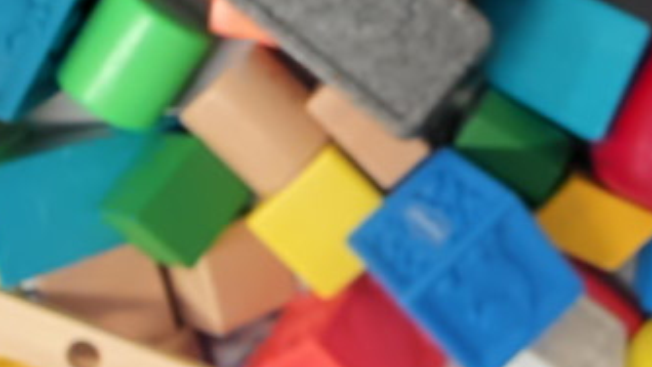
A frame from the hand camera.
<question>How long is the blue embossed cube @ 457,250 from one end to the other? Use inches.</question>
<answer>roughly 3.0 in</answer>
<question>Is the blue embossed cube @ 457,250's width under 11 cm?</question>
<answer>yes</answer>
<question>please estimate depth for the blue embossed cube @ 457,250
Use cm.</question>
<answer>roughly 34.0 cm</answer>
